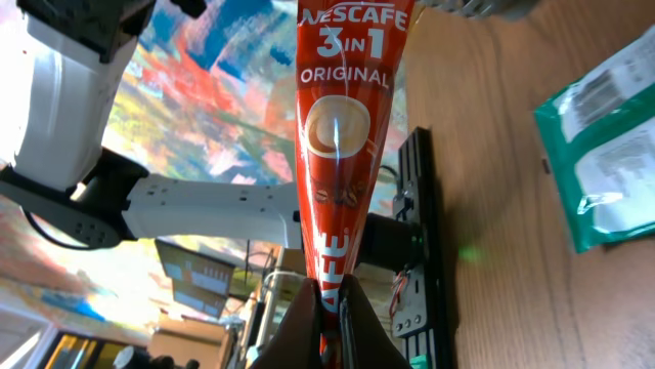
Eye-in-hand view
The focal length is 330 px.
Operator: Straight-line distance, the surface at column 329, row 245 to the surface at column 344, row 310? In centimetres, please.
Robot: 1.8 centimetres.
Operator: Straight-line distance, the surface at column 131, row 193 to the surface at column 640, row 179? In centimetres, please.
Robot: 43.4 centimetres.
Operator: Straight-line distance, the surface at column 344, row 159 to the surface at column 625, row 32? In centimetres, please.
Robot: 30.1 centimetres.
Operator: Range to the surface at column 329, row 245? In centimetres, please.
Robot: 8.5 centimetres.
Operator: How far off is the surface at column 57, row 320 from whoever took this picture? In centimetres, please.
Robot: 370.4 centimetres.
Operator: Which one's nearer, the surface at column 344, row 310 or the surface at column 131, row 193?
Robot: The surface at column 344, row 310.
